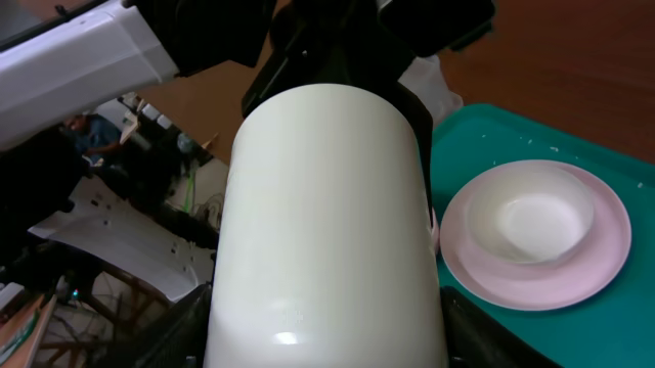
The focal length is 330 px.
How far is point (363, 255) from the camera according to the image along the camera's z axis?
76 millimetres

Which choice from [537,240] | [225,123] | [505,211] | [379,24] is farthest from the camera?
[225,123]

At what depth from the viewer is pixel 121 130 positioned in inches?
91.11

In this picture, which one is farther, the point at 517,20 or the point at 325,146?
the point at 517,20

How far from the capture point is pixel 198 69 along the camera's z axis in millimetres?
234

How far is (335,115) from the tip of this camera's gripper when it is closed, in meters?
0.054

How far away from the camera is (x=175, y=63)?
231 millimetres

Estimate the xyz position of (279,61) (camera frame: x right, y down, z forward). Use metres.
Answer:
(-0.024, -0.065, 0.179)

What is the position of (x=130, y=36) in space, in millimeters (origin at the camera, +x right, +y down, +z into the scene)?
(-129, -97, 219)

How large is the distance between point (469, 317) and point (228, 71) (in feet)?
2.553

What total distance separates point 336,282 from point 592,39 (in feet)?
2.065

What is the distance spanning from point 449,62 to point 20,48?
26.09 inches

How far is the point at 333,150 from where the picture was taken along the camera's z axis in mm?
89

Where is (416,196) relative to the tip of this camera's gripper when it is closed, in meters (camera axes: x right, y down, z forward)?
(0.026, -0.031, 0.000)

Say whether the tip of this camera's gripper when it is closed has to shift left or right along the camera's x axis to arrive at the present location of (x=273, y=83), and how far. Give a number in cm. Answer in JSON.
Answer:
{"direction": "left", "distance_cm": 2.8}

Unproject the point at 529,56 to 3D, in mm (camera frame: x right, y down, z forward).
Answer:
(343, -211, 551)

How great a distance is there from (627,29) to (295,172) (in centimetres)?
61.9

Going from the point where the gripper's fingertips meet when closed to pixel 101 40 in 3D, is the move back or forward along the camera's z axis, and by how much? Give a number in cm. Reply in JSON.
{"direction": "forward", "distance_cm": 12.4}

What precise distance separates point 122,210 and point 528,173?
17.81 inches

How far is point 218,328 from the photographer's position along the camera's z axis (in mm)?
78

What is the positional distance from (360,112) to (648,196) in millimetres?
403

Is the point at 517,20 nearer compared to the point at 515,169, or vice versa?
the point at 515,169

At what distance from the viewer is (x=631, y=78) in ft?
1.384

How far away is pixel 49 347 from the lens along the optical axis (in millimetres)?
1331

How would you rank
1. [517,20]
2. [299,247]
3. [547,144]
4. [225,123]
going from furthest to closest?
[225,123] > [517,20] > [547,144] > [299,247]

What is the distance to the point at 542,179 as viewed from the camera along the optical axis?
361mm
